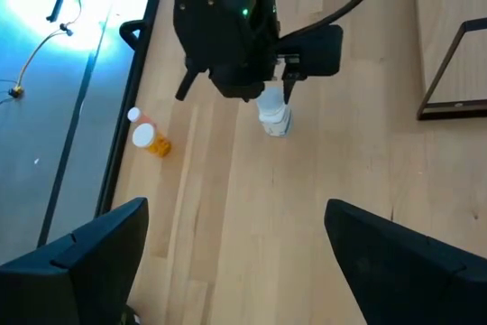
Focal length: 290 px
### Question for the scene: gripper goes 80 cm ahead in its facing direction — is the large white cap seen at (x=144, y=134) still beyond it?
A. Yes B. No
B

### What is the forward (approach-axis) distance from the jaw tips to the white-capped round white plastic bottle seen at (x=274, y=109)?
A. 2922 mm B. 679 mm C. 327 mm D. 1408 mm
C

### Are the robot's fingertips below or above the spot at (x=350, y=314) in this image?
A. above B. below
A

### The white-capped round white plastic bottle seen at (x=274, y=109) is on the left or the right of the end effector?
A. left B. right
B

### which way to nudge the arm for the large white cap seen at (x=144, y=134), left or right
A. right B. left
B

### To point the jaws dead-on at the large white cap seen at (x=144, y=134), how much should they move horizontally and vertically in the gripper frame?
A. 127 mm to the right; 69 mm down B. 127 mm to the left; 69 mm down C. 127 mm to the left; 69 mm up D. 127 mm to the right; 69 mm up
B

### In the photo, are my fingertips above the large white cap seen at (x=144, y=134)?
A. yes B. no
B

